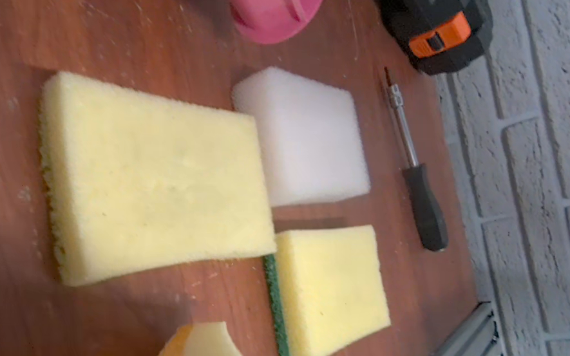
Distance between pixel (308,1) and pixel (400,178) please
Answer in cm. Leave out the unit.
27.4

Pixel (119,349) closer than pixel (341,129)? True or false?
true

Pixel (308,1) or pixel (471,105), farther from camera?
pixel (471,105)

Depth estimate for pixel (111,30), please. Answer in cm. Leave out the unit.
19.5

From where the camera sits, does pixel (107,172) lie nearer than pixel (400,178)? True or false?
true

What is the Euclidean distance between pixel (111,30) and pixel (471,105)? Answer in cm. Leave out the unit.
58.8

